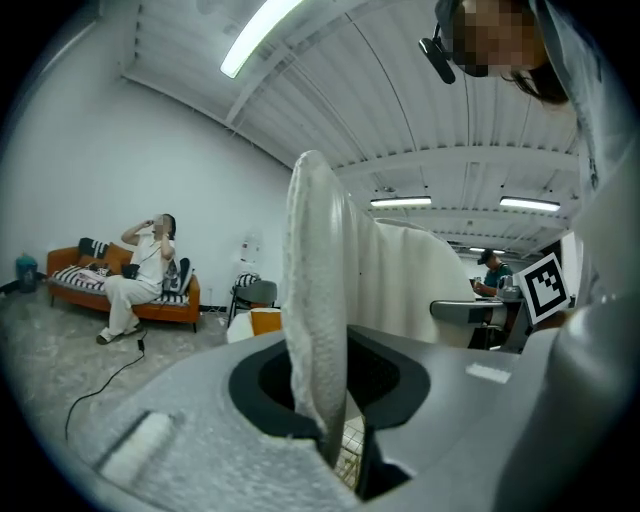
Input: Say the depth of the surface at (x=197, y=303). Answer in centimeters. Format: JSON
Output: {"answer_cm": 126}
Input: depth from camera for the surface at (x=269, y=193)
Answer in centimeters. Format: JSON
Output: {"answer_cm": 244}
Input: Ranking the surface at (x=222, y=141) and the surface at (x=444, y=236) by distance from the camera, which comes out farther? Format: JSON
Output: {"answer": "surface at (x=444, y=236)"}
Input: Check whether the surface at (x=247, y=198) lies at a greater depth than the surface at (x=408, y=129). Format: JSON
Output: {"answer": true}
Input: What is the true 3D distance from the surface at (x=269, y=193) to the surface at (x=222, y=141) (centimeters)? Format: JSON
Output: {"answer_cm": 113}
